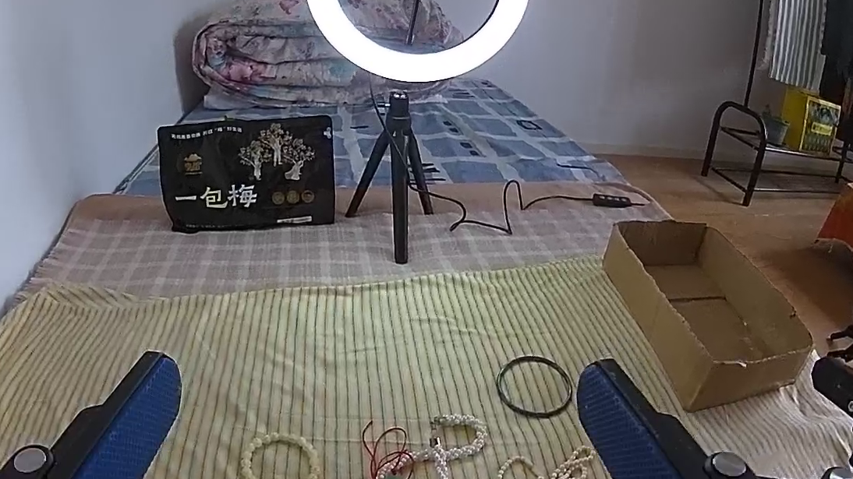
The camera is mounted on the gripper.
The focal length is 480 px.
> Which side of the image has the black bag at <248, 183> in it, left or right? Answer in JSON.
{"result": "left"}
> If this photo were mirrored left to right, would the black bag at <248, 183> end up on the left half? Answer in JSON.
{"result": "no"}
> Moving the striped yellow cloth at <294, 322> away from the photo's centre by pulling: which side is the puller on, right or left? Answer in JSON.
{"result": "left"}
